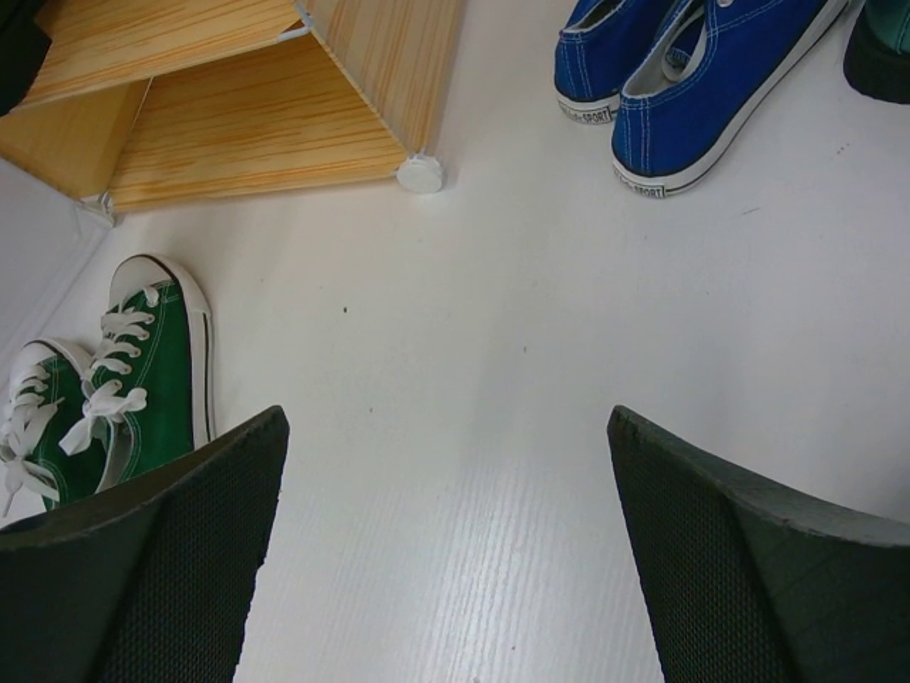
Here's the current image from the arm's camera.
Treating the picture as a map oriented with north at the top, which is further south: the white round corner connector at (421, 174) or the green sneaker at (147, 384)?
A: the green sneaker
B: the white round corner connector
A
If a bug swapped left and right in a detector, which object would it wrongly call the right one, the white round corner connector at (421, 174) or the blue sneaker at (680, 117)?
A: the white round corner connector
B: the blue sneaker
A
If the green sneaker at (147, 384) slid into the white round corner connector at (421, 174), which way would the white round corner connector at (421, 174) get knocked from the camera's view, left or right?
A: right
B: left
A
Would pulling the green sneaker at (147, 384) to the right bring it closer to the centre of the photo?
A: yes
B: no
A
